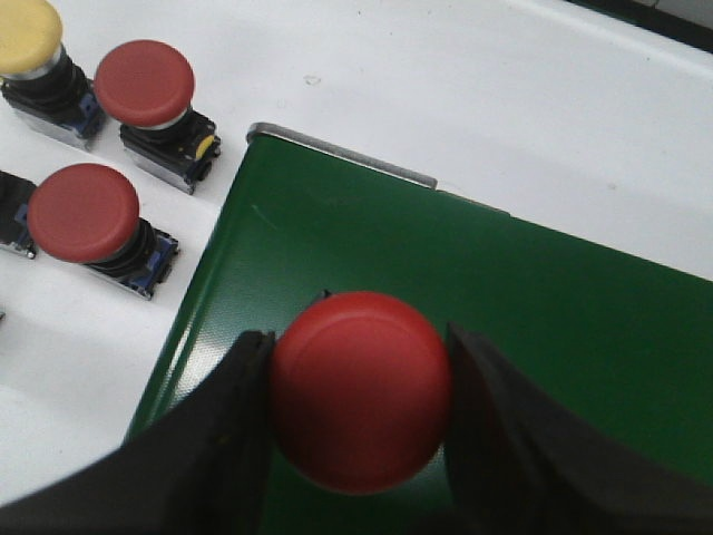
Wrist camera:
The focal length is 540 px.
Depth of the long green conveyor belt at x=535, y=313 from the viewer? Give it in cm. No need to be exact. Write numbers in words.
Twenty-one centimetres.
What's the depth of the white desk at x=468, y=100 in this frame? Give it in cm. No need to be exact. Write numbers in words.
Thirty-two centimetres.
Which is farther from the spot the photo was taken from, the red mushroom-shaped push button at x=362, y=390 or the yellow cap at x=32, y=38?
The yellow cap.
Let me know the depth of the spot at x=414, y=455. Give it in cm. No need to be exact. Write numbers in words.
Eleven centimetres.
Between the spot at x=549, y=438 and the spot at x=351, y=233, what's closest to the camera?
The spot at x=549, y=438.
